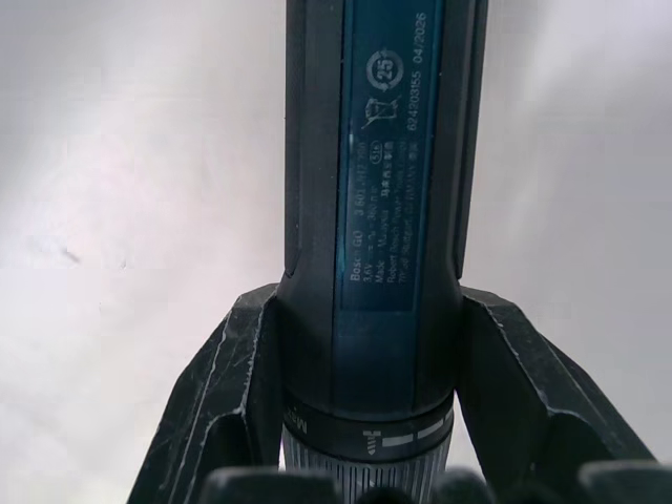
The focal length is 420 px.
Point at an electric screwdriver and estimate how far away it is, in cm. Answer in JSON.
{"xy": [383, 72], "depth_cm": 6.2}
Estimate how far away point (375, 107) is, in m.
0.06
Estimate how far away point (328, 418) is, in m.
0.08
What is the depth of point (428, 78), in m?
0.06
